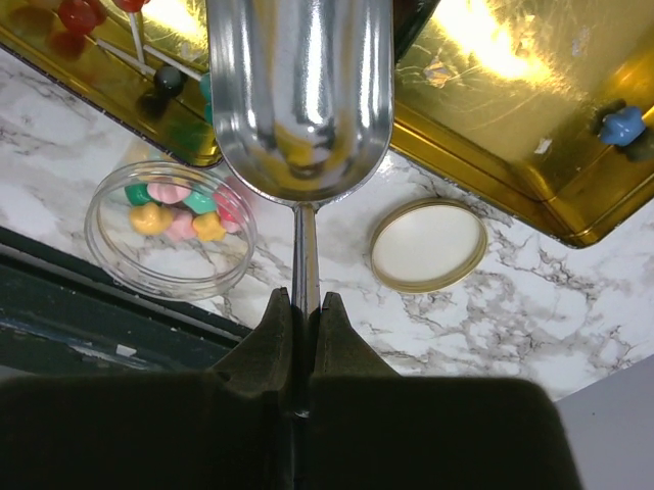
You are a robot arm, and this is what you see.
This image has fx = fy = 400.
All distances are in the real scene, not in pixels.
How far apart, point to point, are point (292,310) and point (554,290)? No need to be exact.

~31 centimeters.

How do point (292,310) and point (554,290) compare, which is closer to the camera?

Point (292,310).

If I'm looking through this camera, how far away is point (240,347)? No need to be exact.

~9 centimeters.

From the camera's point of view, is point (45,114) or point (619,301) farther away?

Point (619,301).

